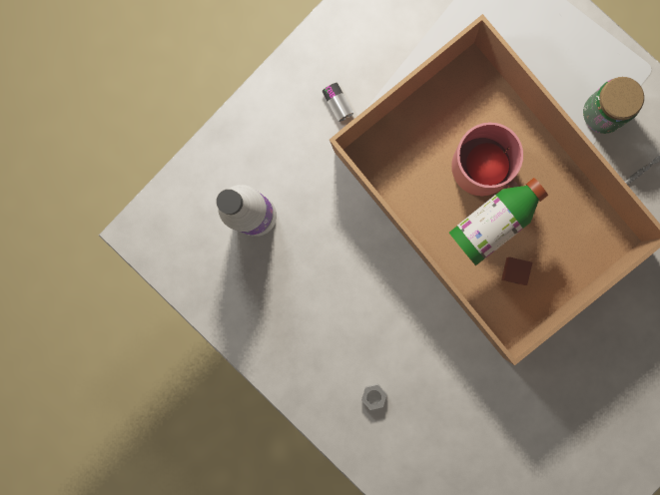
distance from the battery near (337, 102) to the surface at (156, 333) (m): 0.84
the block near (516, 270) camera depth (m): 1.29
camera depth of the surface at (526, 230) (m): 1.32
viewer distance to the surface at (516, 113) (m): 1.33
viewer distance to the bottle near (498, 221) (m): 1.19
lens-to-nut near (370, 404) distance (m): 1.32
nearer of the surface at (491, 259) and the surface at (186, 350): surface at (491, 259)
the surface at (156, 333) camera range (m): 1.97
